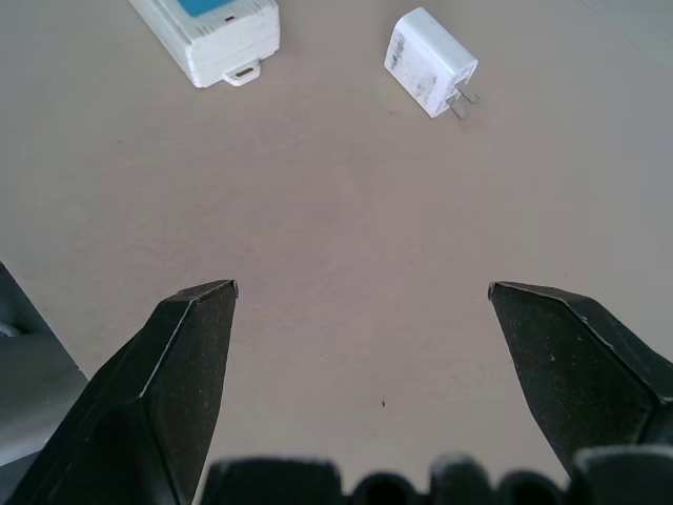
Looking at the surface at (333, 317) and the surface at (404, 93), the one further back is the surface at (404, 93).
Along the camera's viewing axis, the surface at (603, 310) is 7.5 centimeters out.
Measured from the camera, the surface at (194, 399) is 7.4 centimeters away.
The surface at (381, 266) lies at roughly 23.8 centimeters from the camera.
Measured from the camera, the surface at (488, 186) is 26.2 centimeters away.
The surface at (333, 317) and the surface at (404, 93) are 15.7 centimeters apart.
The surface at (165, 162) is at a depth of 23.7 centimeters.
